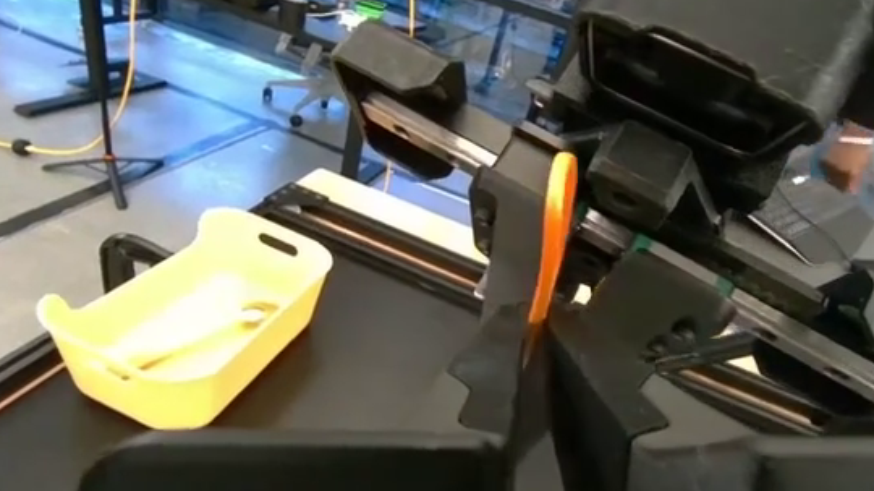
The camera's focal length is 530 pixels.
Should the operator aim the camera further right or left to frame the yellow bin at (x=185, y=344) in the middle? Answer: left
For a narrow frame that holds only half the photo, right or left, which half should go in so the yellow bin at (x=185, y=344) is included? Answer: left
